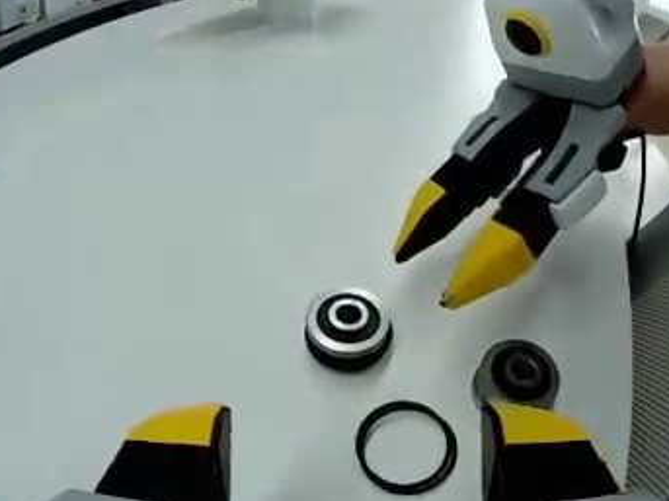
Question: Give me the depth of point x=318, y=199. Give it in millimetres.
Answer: approx. 304 mm

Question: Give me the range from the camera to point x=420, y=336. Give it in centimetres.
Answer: approx. 21.7 cm

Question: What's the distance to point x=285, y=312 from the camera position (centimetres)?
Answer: approx. 22.8 cm

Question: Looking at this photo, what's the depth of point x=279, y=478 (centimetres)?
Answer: approx. 16.0 cm

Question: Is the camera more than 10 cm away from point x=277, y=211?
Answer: yep

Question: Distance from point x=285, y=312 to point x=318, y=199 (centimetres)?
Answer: approx. 10.6 cm

